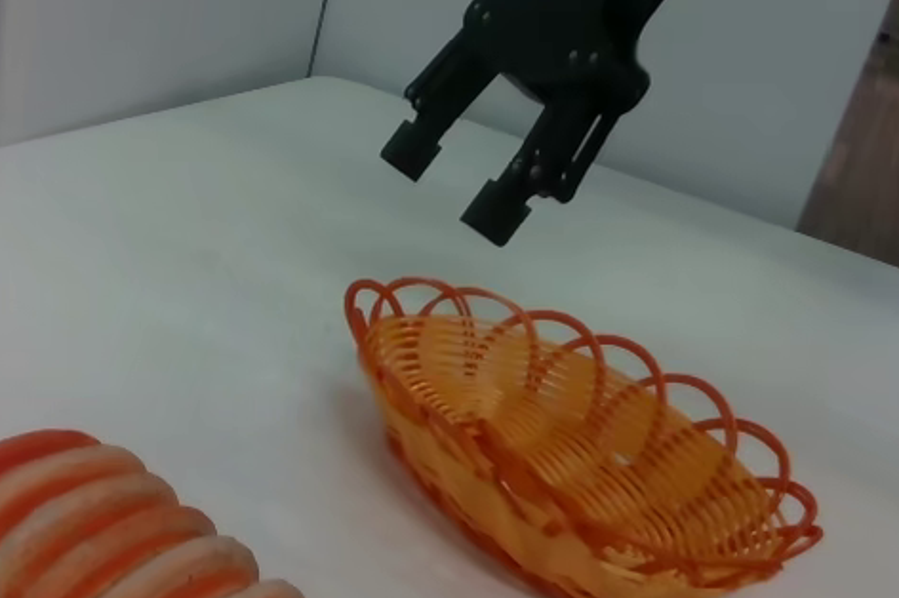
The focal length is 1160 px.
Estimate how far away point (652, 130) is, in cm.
82.2
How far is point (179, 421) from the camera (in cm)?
39.1
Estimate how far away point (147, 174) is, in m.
0.60
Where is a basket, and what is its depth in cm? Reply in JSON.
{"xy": [570, 456], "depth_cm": 41.1}
